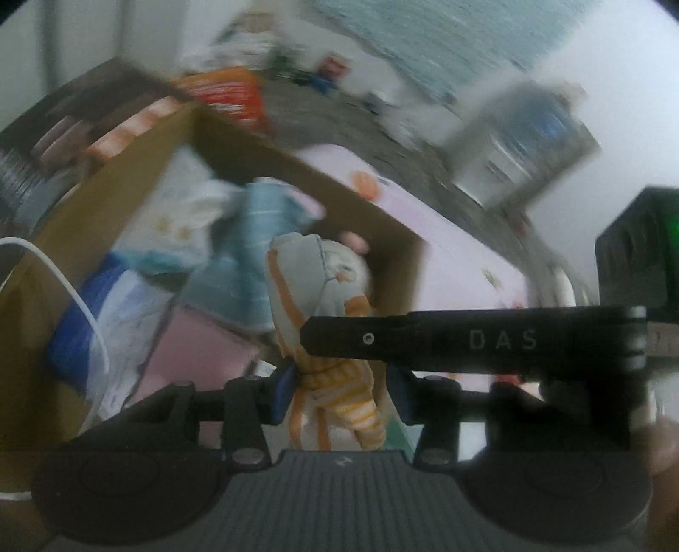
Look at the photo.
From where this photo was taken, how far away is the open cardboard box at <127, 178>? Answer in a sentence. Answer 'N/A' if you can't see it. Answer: The z-distance from the camera to the open cardboard box at <127, 178> is 0.21 meters.
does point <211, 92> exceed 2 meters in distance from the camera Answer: no
